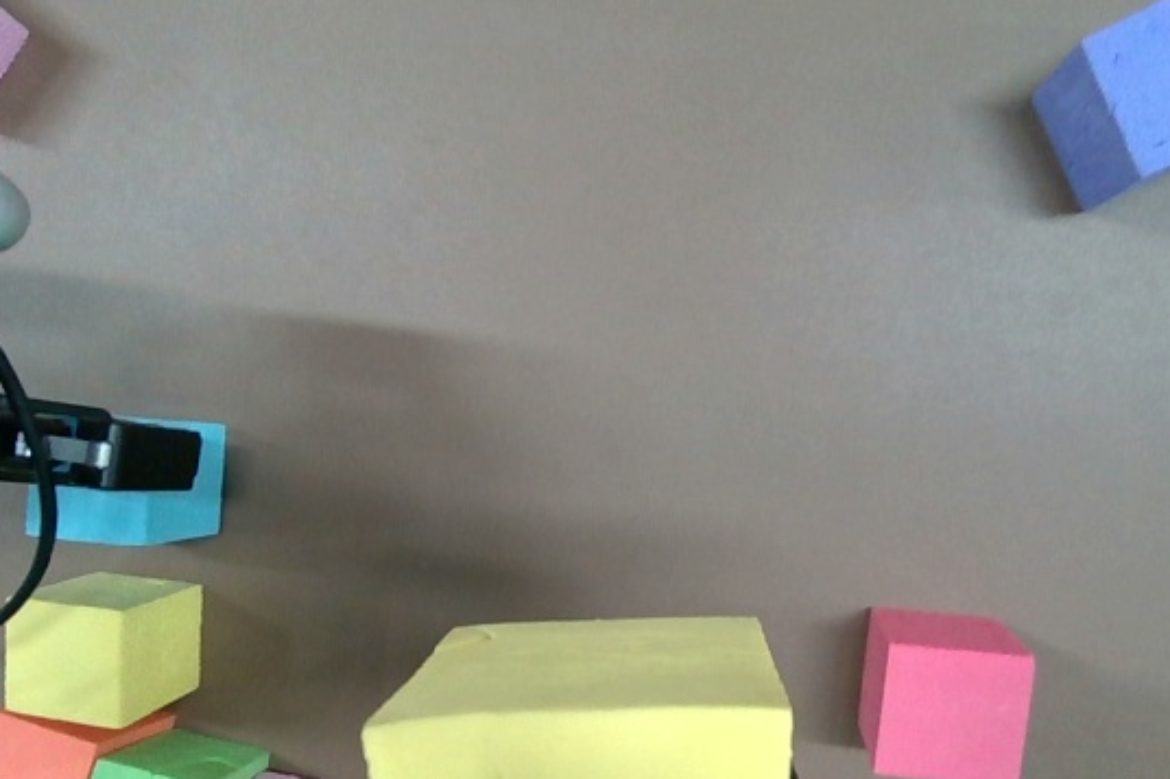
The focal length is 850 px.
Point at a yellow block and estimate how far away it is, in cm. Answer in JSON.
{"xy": [101, 646], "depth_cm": 40.5}
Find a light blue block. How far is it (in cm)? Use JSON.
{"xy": [125, 520], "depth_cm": 39.3}
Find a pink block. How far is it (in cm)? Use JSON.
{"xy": [946, 679], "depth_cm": 35.4}
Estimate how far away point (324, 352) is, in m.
0.436
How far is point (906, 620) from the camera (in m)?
0.392
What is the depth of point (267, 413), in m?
0.444
